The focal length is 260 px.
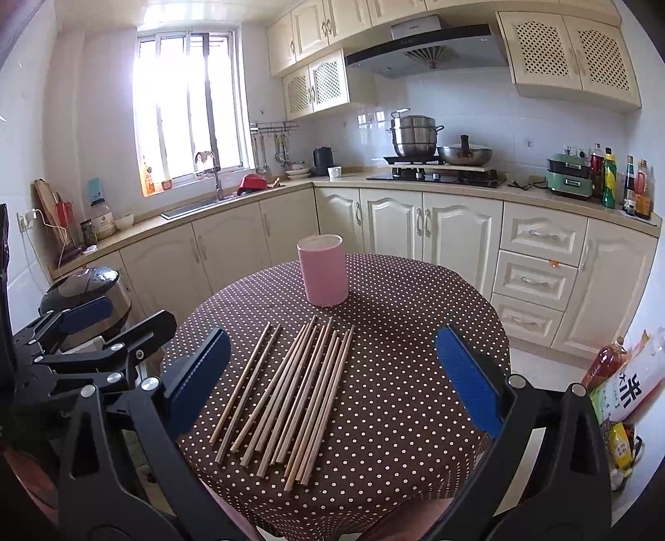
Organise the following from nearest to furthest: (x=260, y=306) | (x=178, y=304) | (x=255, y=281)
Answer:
(x=260, y=306)
(x=255, y=281)
(x=178, y=304)

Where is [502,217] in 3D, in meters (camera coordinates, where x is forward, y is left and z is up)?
(0.936, -0.731, 0.168)

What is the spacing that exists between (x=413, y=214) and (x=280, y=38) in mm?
1902

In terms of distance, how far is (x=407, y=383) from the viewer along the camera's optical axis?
278 mm

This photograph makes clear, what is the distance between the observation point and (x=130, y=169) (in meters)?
1.274

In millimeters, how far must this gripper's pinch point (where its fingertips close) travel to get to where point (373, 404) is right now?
189

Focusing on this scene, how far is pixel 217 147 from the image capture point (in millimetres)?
1811

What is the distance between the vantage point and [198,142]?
1687 mm

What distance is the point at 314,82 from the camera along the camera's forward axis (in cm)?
171.0

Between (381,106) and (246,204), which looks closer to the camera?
(246,204)

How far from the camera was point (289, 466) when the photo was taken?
0.187 meters

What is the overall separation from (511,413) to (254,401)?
301mm

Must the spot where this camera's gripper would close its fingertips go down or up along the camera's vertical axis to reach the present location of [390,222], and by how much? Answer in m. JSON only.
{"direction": "up", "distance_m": 0.224}

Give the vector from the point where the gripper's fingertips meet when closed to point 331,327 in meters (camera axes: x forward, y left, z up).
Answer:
(0.269, 0.006, -0.076)

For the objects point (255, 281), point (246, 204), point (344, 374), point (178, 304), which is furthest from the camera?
point (246, 204)

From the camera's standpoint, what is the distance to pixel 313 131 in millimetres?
2283

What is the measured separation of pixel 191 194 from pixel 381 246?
4.609 feet

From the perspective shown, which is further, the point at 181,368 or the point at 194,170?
the point at 194,170

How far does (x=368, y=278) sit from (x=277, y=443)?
38.1 cm

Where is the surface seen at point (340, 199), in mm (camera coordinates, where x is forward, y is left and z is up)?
(1616, -41, 364)

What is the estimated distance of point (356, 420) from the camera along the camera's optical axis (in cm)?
24.0

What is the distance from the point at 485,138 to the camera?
128.7cm

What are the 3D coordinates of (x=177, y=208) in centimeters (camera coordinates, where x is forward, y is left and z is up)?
(158.7, 113.6, 34.6)

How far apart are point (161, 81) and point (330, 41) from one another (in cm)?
132.3

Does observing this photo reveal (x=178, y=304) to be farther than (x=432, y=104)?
No

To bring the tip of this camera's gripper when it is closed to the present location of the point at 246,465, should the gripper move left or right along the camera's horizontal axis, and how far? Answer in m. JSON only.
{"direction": "left", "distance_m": 0.091}

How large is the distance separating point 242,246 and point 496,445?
1.534m
